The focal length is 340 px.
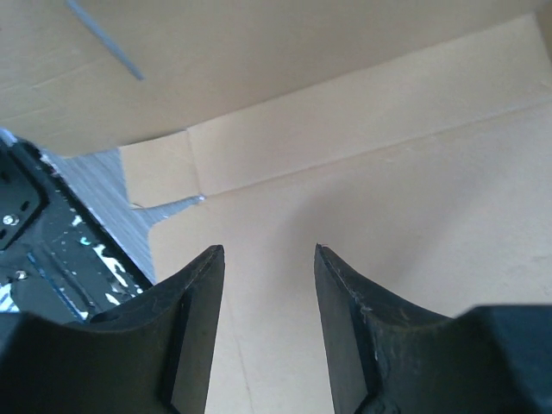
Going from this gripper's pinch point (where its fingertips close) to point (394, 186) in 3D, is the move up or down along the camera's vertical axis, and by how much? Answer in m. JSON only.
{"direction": "up", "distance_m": 0.035}

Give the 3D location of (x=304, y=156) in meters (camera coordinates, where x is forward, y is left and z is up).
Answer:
(0.253, -0.025, 0.041)

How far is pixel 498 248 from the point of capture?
8.64 inches

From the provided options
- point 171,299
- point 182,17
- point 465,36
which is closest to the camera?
point 171,299

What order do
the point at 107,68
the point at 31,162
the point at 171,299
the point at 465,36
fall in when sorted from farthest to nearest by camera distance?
the point at 31,162, the point at 465,36, the point at 107,68, the point at 171,299

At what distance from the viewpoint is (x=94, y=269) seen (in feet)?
0.946

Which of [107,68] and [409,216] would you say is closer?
[107,68]

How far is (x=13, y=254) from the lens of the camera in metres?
0.306

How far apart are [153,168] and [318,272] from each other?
0.195 metres

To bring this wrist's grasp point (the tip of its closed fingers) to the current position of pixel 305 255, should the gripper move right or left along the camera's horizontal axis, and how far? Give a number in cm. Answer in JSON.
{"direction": "right", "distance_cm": 2.7}

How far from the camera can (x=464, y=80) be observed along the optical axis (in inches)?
9.06

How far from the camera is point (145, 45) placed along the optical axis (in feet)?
0.644

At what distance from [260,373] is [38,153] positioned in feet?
0.903

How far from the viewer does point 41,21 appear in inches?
6.81

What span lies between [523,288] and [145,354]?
0.794ft

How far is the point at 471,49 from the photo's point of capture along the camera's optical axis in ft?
0.756

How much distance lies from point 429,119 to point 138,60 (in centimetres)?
19.6

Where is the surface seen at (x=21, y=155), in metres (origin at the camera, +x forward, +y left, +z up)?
(0.311, 0.232, 0.051)

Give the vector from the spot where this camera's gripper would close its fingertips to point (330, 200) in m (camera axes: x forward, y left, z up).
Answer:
(0.097, -0.045, 0.025)

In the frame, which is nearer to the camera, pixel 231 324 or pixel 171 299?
pixel 171 299

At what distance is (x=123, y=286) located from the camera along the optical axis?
0.281 meters

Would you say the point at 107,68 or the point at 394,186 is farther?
the point at 394,186

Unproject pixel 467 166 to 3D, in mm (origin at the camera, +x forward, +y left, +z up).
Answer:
(227, -132, 30)

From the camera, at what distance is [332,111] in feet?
0.820

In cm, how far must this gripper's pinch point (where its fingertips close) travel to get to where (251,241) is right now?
11.0

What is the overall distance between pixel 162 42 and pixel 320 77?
113 millimetres

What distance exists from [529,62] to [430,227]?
0.126 meters
